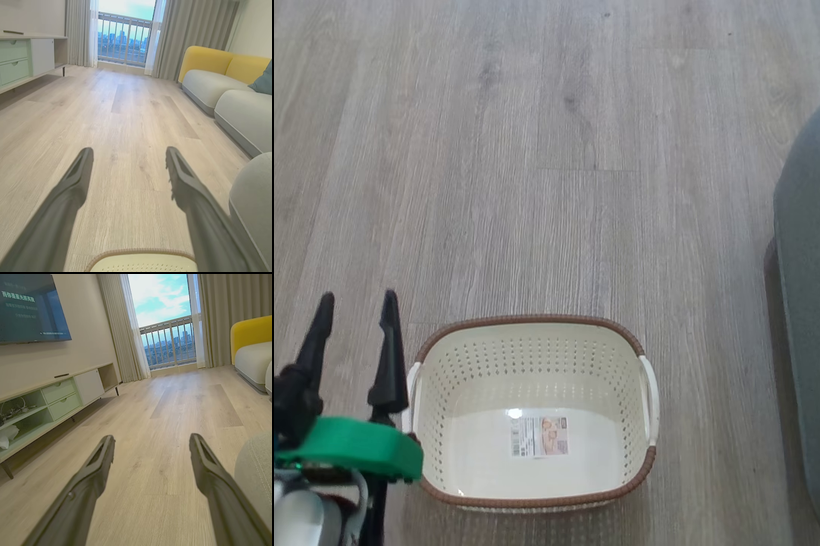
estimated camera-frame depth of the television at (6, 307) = 1.6 meters.
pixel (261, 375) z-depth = 1.5 meters.
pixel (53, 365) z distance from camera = 2.1 meters.
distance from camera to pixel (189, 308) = 3.4 meters.
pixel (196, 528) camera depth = 0.6 meters.
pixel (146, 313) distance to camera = 3.6 meters.
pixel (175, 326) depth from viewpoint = 3.6 meters.
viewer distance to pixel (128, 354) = 3.7 meters.
